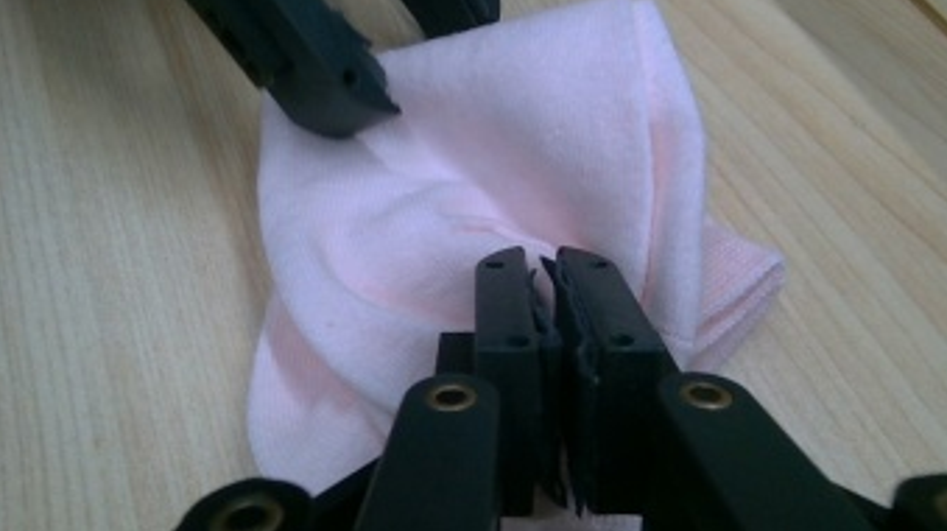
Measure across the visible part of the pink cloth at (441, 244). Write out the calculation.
Actual size ≈ 7.3 cm
Opposite edges: (275, 296), (702, 163)
Apparent size = √((702 − 275)² + (296 − 163)²) = 447 px
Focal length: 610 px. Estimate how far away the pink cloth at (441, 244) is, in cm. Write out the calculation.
Distance from the camera = focal length × actual size / apparent size = 610 × 7.3 / 447 = 10.0 cm
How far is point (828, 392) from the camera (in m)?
0.122
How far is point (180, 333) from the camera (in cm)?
11.4
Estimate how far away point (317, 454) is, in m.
0.095
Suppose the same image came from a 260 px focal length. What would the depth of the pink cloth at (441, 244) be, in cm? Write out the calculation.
Distance from the camera = focal length × actual size / apparent size = 260 × 7.3 / 447 = 4.2 cm
